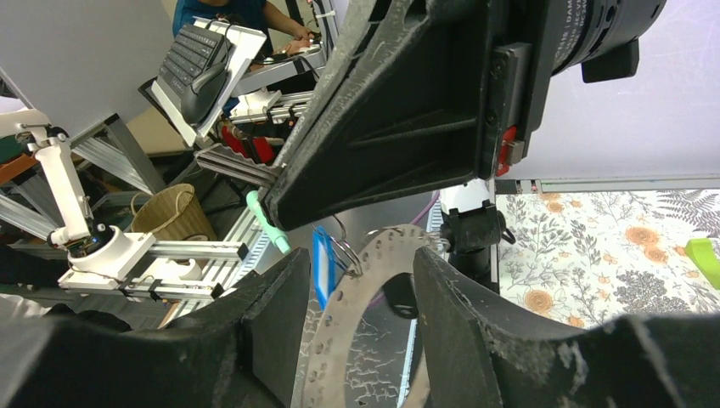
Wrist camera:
Prompt: 70 centimetres: is the point at x=11, y=175 farther than that from the camera? Answer in JSON.
Response: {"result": true}

Prompt: 20 centimetres: is the point at x=432, y=101 farther than that from the camera? Answer in JSON.
Response: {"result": false}

Prompt: 8 centimetres: is the point at x=465, y=35 farther than that from the camera? Answer in JSON.
Response: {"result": true}

Prompt: 100 centimetres: is the point at x=292, y=240 farther than that from the camera? Answer in JSON.
Response: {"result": false}

Prompt: 7 centimetres: is the point at x=410, y=89 farther than that from the camera? Answer in JSON.
Response: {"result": true}

Prompt: 100 centimetres: is the point at x=674, y=69 farther than that from the camera? Answer in JSON.
Response: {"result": false}

Prompt: Let me know whether the point at x=182, y=181 is farther from the camera than 100 centimetres. Answer in JSON.
Response: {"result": true}

Prompt: Tell me how far it is between the point at x=674, y=69 and the point at x=465, y=35. (Unit: centimeters) Round it. Answer in JSON.
Response: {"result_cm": 73}

